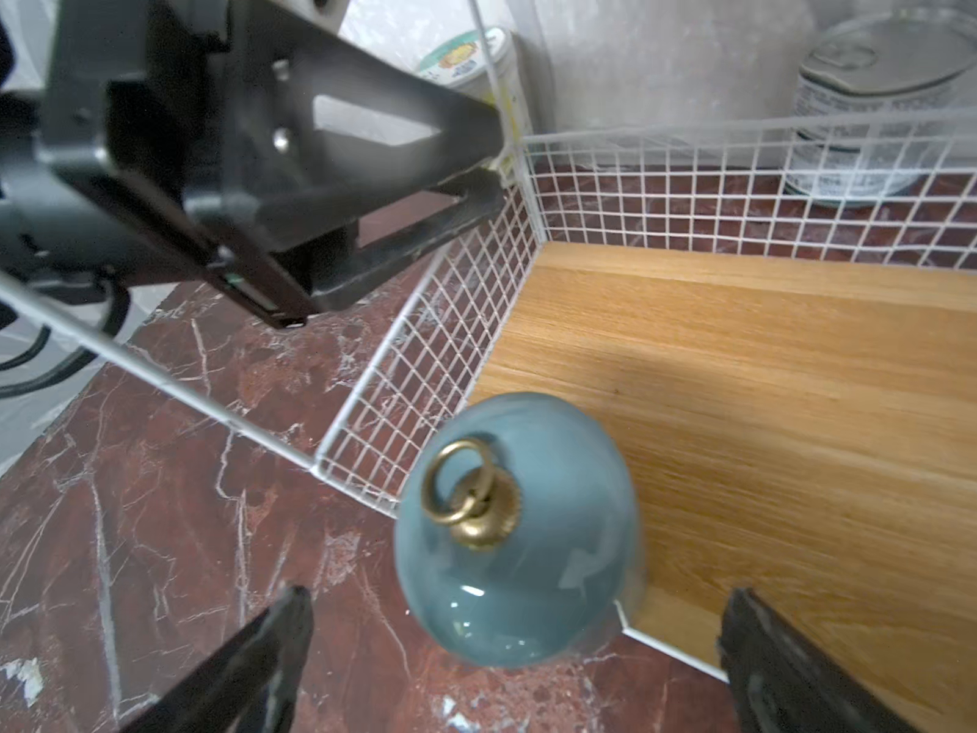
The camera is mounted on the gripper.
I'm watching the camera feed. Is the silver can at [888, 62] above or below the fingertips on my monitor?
In the photo, the silver can at [888, 62] is above the fingertips.
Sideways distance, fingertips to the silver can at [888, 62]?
Around 185 mm to the right.
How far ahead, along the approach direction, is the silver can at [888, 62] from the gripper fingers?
187 mm or so.
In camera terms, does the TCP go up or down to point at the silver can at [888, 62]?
Go up to aim at the silver can at [888, 62].
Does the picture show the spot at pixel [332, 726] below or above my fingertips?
In the picture, the spot at pixel [332, 726] is below the fingertips.
